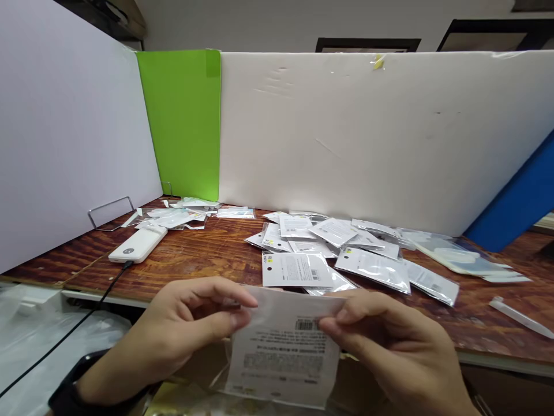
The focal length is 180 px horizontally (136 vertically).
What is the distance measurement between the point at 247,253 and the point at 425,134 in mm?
633

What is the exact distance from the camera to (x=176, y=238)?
0.449m

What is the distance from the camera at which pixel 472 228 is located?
0.724 metres

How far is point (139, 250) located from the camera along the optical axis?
350 mm

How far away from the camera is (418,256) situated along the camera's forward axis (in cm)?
57.0

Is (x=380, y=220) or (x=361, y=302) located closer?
(x=361, y=302)

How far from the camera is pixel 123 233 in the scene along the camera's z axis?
0.430m

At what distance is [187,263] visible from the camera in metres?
0.373

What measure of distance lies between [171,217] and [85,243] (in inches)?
8.43

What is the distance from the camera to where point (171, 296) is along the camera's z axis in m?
0.131

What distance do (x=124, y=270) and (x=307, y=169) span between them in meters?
0.612

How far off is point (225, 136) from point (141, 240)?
0.479 meters

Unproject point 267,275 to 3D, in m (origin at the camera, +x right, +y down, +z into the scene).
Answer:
(-0.022, 0.180, 0.368)

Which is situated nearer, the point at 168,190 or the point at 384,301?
the point at 384,301

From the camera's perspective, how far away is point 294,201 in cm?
69.2

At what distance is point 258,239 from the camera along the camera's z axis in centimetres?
46.8

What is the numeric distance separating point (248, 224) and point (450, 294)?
0.479 meters

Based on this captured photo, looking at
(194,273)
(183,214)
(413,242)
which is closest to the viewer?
(194,273)

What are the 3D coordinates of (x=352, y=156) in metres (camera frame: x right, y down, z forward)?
(0.223, -0.209, 0.608)

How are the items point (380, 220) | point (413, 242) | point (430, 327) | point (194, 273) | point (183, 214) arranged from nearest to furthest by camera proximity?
1. point (430, 327)
2. point (194, 273)
3. point (183, 214)
4. point (413, 242)
5. point (380, 220)

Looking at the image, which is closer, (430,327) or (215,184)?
(430,327)

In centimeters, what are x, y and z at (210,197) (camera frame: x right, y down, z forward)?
(-27.2, -5.8, 69.5)

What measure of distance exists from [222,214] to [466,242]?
811 millimetres
